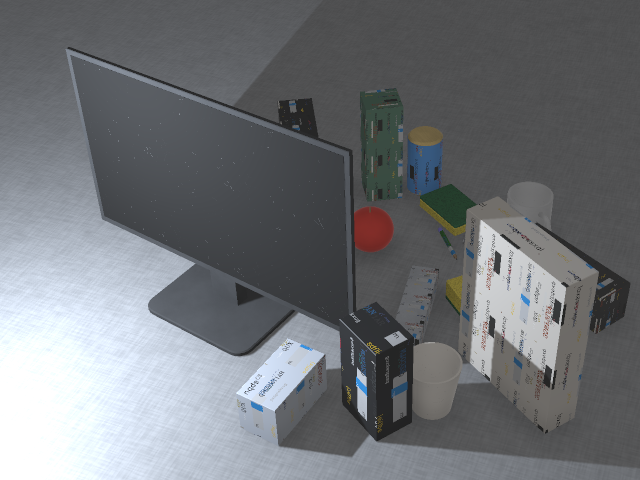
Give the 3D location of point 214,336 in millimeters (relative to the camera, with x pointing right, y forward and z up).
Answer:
(-172, 1662, -157)

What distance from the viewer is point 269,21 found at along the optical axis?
2576 mm

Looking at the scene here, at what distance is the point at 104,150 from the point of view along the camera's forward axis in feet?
5.564

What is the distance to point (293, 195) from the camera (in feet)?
4.791

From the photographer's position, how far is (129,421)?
153.8cm

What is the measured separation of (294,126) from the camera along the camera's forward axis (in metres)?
1.793

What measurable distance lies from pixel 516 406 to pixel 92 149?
2.655 feet

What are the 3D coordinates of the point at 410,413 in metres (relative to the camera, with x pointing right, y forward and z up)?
(0.133, 1.498, -0.255)

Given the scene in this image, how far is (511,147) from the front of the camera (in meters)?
2.082

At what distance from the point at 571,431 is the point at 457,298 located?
0.982 feet

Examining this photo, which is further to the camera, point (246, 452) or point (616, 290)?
point (616, 290)

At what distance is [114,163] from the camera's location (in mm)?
1698

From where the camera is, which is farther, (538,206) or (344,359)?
(538,206)

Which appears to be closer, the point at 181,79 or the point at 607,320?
the point at 607,320

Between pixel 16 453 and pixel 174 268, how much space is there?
0.455m

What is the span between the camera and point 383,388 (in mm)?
1428

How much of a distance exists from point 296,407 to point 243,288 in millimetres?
286
